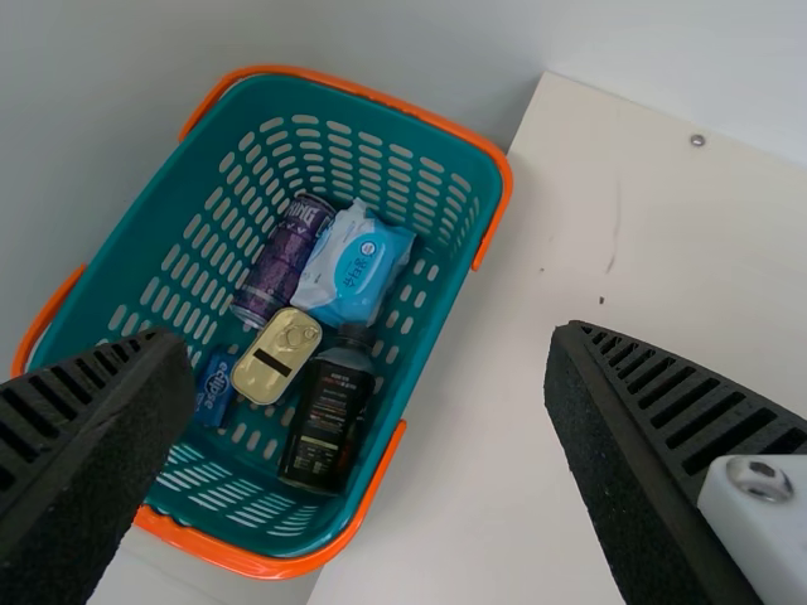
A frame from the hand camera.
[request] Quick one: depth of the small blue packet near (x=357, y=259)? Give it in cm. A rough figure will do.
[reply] 56 cm
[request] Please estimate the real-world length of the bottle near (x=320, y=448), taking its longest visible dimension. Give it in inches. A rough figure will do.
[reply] 6 in
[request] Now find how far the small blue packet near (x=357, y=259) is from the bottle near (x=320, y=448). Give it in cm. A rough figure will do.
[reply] 21 cm
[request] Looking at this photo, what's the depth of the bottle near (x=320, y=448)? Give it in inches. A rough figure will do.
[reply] 18 in
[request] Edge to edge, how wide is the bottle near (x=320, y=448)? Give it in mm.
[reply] 59 mm
